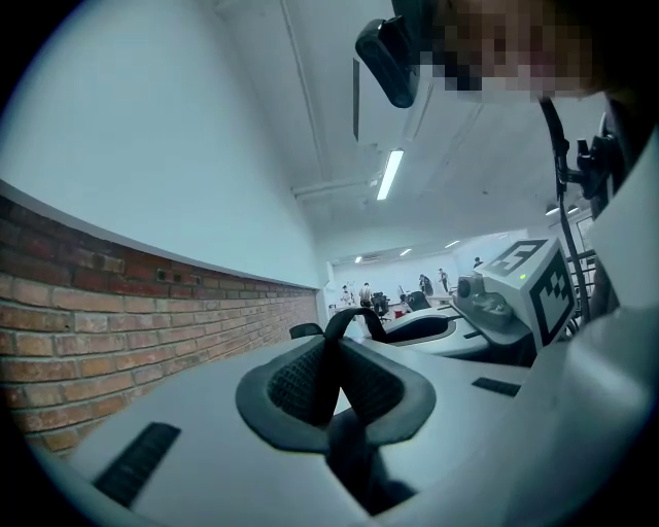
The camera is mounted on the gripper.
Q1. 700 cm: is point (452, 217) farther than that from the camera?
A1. no

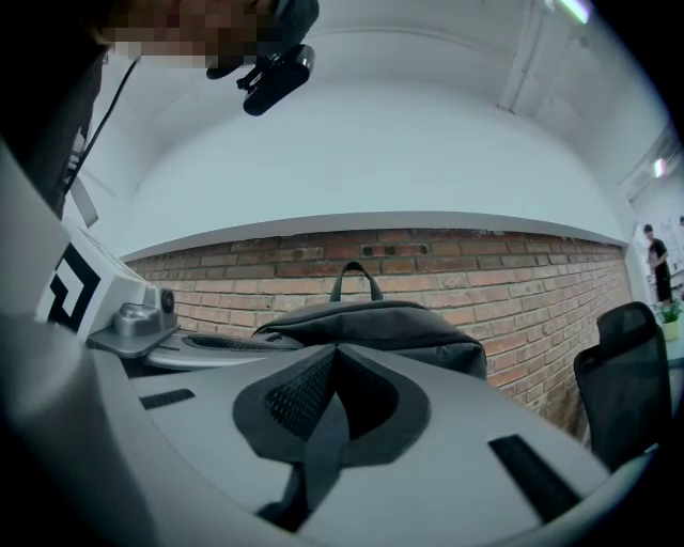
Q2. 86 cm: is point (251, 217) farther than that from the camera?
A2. no

